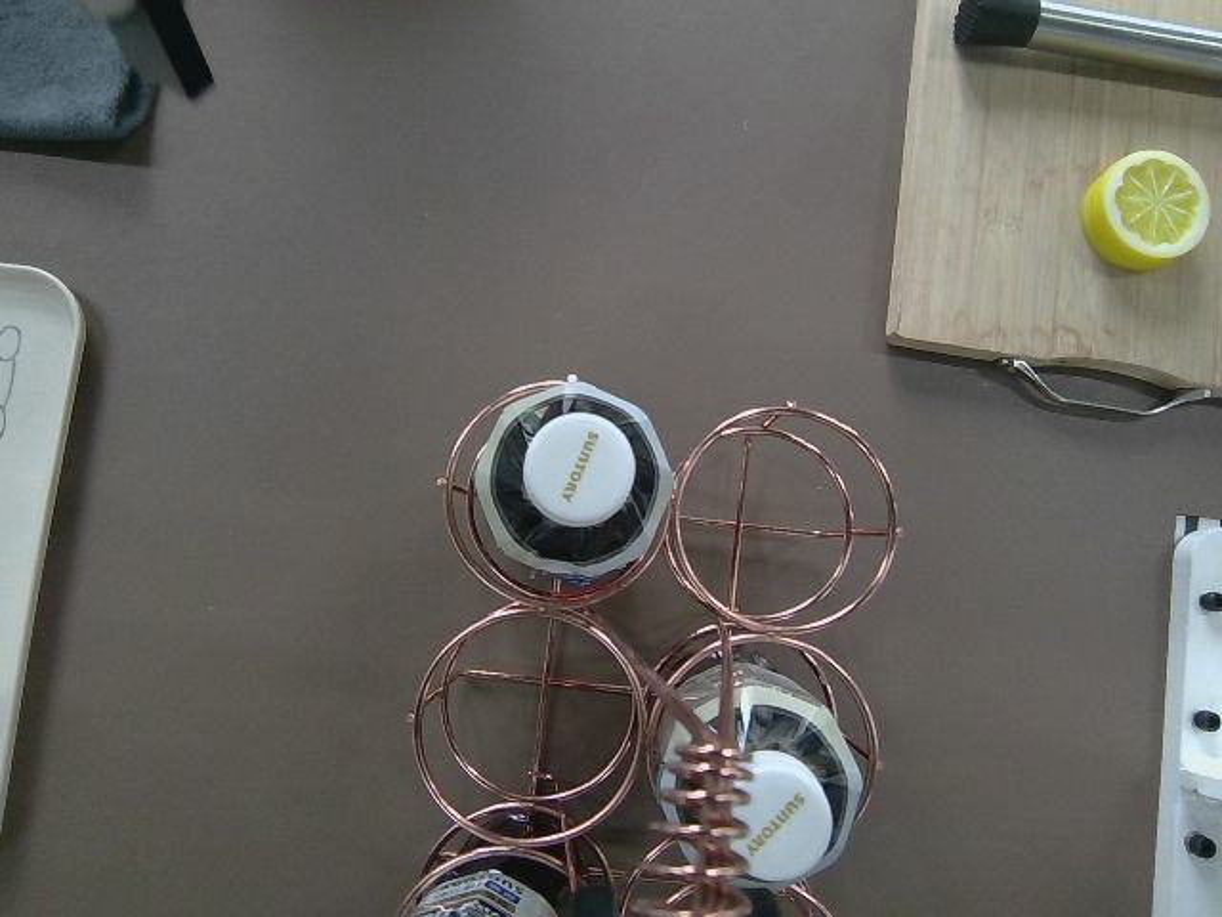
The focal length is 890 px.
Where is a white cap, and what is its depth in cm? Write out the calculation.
Location: (579, 469)
Edges: (579, 413), (579, 526)
Size in pixels = 526 - 413 = 113 px
Actual size ≈ 3.5 cm
Distance = focal length · actual size / size in pixels = 890 · 3.5 / 113 = 27.6 cm
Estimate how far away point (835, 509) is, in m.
0.463
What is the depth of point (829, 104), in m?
0.492
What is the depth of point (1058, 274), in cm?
47.2
